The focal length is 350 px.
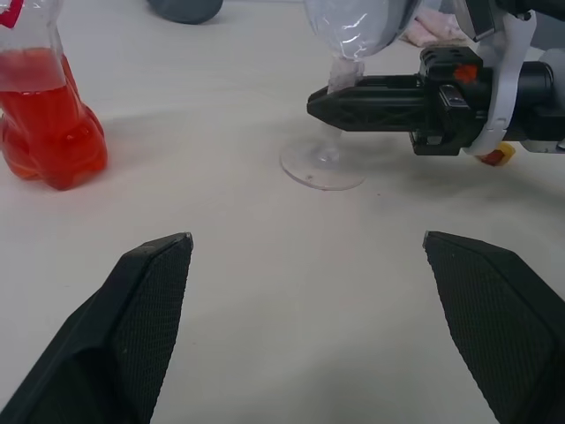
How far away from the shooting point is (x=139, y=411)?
6.6 centimetres

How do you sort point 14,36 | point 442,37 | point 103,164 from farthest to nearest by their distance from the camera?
point 442,37 > point 103,164 > point 14,36

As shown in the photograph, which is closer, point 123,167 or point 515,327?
point 515,327

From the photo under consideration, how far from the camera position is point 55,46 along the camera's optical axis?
172 mm

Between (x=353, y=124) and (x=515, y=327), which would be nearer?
(x=515, y=327)

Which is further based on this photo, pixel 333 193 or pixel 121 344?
pixel 333 193

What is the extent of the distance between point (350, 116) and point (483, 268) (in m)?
0.170

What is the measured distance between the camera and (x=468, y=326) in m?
0.080

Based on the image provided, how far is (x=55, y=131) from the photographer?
189 mm

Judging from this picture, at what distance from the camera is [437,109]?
20.9 centimetres

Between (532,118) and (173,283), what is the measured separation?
0.226 m

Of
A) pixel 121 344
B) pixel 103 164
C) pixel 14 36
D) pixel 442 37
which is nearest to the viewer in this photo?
pixel 121 344

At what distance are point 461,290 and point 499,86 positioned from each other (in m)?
0.163

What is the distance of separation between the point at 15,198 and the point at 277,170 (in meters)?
0.161

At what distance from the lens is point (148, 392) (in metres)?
0.070

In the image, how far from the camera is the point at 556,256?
22.0 cm

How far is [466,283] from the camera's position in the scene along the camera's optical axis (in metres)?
0.082

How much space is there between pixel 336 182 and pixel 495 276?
178 mm

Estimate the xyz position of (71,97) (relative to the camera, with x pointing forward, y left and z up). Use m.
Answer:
(0.190, 0.116, 0.065)

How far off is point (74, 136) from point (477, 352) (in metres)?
0.217

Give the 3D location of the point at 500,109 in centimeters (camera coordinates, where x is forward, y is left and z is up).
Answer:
(19.6, -12.5, 6.0)

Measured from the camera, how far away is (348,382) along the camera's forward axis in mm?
141

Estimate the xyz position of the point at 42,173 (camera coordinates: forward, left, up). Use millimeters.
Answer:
(199, 138, 24)
